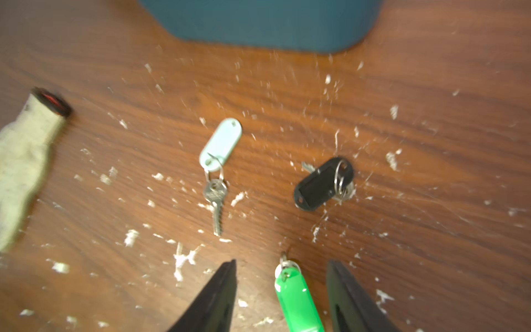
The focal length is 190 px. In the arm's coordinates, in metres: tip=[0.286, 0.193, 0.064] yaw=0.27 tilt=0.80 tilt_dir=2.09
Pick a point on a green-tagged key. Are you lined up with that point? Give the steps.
Green-tagged key: at (297, 306)
Spot straight below the gripper: (287, 260)
Error right in the image ≈ 0.006 m
Error up in the image ≈ -0.026 m
Image right, in the arm's axes = (cos(yaw), sin(yaw)) = (cos(0.27), sin(0.27)) = (0.964, 0.267)
Image up, in the arm's axes = (-sin(yaw), cos(yaw)) = (-0.267, 0.964)
Move = error right × image right + error up × image up = 0.006 × (0.964, 0.267) + (-0.026) × (-0.267, 0.964) = (0.013, -0.023) m
Goal = tip + move = (0.286, 0.193) + (0.013, -0.023) = (0.299, 0.170) m
Distance to move = √(0.013² + (-0.023)²) = 0.026 m
Lined up (within 0.02 m)? 0.026 ≥ 0.02, so no
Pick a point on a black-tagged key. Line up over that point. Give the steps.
Black-tagged key: at (316, 188)
Spot straight below the gripper: (287, 260)
Error right in the image ≈ 0.024 m
Error up in the image ≈ 0.047 m
Image right, in the arm's axes = (cos(yaw), sin(yaw)) = (cos(0.27), sin(0.27)) = (0.964, 0.267)
Image up, in the arm's axes = (-sin(yaw), cos(yaw)) = (-0.267, 0.964)
Move = error right × image right + error up × image up = 0.024 × (0.964, 0.267) + 0.047 × (-0.267, 0.964) = (0.011, 0.052) m
Goal = tip + move = (0.286, 0.193) + (0.011, 0.052) = (0.297, 0.245) m
Distance to move = √(0.011² + 0.052²) = 0.053 m
Lined up to begin with (within 0.02 m)? 0.053 ≥ 0.02, so no
